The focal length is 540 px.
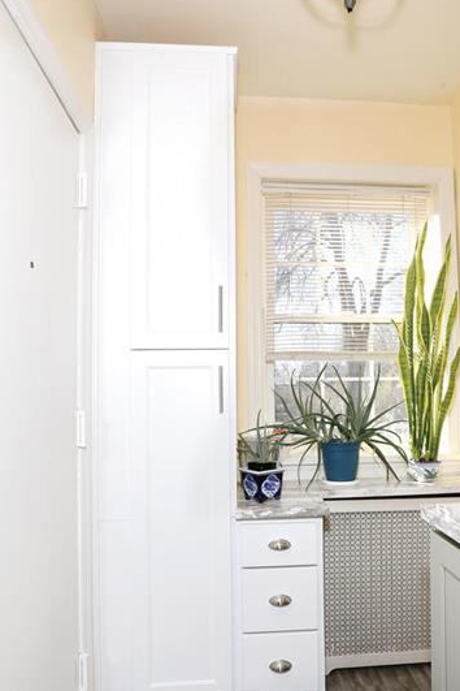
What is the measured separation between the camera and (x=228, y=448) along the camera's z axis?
6.61ft

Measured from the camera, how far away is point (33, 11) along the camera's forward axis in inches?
55.0

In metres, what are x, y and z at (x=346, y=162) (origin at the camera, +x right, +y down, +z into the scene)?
(0.58, -0.91, 2.69)

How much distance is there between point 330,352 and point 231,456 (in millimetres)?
921

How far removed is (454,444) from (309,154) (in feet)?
5.24

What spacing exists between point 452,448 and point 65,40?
7.54 ft

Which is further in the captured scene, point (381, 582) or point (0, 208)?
point (381, 582)

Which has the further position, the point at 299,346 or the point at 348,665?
the point at 299,346

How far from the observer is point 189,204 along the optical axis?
2077mm

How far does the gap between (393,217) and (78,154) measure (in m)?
1.59

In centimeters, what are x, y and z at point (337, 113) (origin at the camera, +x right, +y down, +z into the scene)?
(54, -115, 271)

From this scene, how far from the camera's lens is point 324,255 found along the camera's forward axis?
8.94 feet

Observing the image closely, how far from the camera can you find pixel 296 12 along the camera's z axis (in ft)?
6.85

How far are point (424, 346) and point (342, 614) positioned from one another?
4.07 feet

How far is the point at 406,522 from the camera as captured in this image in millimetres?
2286

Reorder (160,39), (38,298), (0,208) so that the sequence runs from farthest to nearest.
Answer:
1. (160,39)
2. (38,298)
3. (0,208)

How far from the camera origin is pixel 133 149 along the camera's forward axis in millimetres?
2084

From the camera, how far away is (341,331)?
270cm

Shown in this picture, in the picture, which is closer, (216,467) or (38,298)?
(38,298)

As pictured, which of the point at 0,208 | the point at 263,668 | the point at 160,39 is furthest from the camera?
the point at 160,39

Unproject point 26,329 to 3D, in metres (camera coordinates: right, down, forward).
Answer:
(-0.51, -0.04, 1.41)

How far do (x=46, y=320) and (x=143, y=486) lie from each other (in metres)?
0.75

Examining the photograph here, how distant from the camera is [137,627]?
196 centimetres
